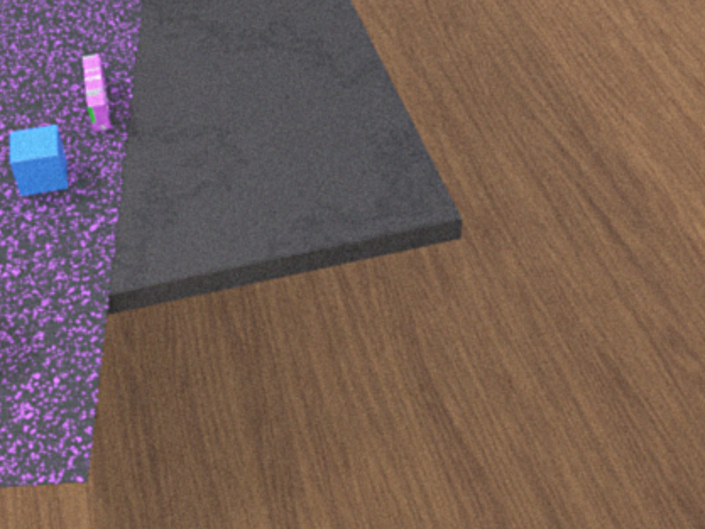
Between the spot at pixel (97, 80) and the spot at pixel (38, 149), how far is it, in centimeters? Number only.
12
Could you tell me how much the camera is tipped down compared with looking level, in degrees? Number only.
48
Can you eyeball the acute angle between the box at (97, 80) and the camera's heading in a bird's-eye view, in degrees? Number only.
13
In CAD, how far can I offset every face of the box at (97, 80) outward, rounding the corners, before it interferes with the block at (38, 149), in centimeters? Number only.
4
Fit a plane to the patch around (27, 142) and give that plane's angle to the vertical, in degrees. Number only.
90
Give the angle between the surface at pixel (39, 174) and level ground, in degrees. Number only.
90
